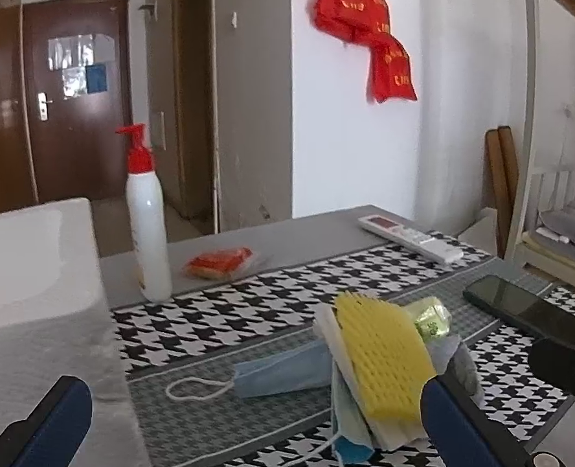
depth at the spot at pixel [502, 217]: 217 cm
the spot at pixel [500, 97] or the spot at pixel [394, 36] in front: The spot at pixel [394, 36]
farther item, the spot at pixel [6, 177] vs the spot at pixel [74, 167]: The spot at pixel [74, 167]
viewer distance to the spot at pixel [455, 68]: 183 cm
Euclidean distance the spot at pixel [502, 217] to the spot at pixel [455, 68]: 93 cm
